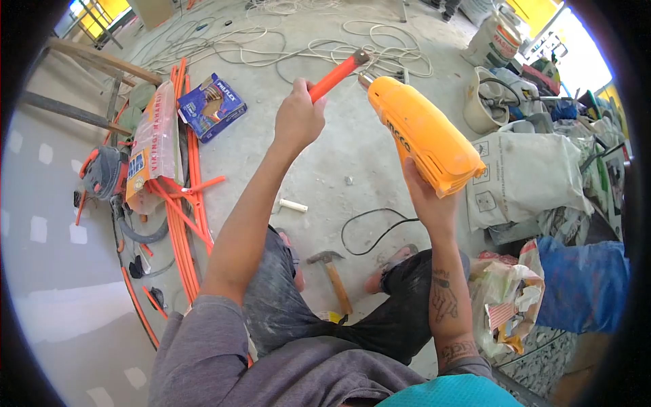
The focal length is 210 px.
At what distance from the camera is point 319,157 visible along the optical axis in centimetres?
83.4

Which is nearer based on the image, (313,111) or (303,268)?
(313,111)

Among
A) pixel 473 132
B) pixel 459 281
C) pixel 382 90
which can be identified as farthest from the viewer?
pixel 473 132

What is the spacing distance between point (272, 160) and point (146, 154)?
0.636m

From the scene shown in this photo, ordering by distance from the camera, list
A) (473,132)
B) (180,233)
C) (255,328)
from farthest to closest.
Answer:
(473,132), (180,233), (255,328)

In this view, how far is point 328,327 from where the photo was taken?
43.8 centimetres

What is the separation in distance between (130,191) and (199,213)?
0.321m

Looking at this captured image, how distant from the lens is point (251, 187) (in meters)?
0.297

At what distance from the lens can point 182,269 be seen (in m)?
0.717

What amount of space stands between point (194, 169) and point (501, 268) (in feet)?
3.769

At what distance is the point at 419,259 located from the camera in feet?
1.369

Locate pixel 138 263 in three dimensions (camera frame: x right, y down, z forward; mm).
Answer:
(-906, 267, 734)

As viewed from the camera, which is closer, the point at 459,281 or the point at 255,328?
the point at 459,281

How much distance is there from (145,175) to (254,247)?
1.933 feet

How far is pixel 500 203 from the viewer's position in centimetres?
59.1

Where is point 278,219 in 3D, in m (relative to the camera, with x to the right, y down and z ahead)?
(-0.155, 0.034, 0.806)

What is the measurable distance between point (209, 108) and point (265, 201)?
80.2 cm

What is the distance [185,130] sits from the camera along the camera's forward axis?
0.825 m

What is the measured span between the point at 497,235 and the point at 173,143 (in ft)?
4.669

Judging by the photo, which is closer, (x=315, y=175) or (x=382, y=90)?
(x=382, y=90)

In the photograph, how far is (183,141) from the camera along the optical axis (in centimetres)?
81.1

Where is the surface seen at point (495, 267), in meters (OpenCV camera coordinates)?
(0.461, 0.148, 0.381)

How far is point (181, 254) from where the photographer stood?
0.719 metres
